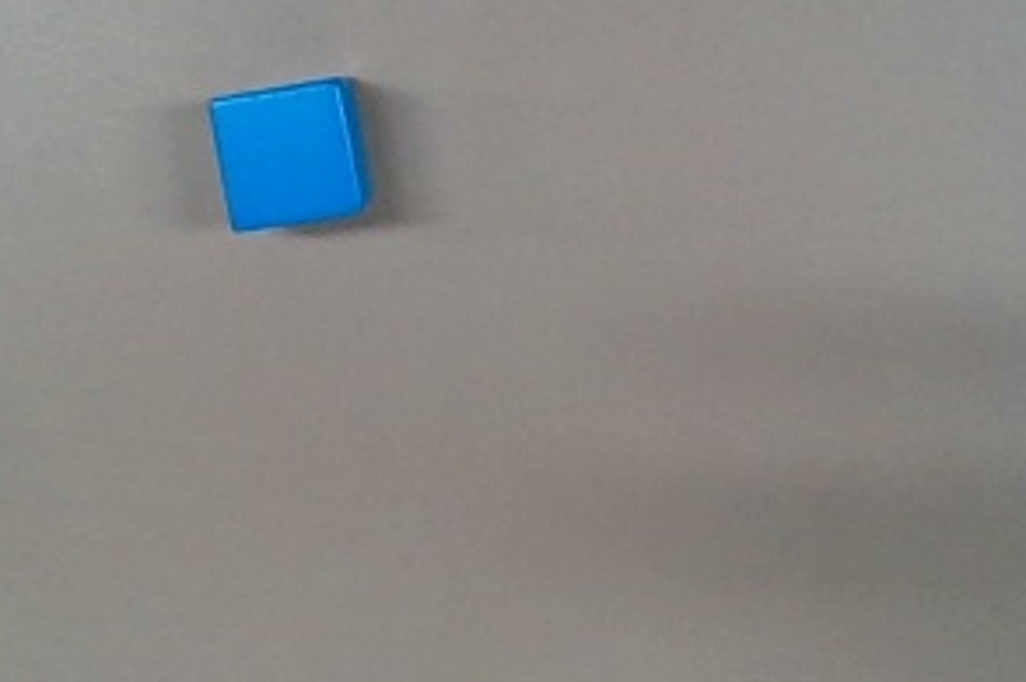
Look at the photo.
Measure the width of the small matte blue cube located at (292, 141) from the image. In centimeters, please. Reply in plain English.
For the small matte blue cube located at (292, 141), the width is 5.2 centimeters.
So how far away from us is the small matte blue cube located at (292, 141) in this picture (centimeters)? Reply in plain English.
In this image, the depth of the small matte blue cube located at (292, 141) is roughly 49.2 centimeters.
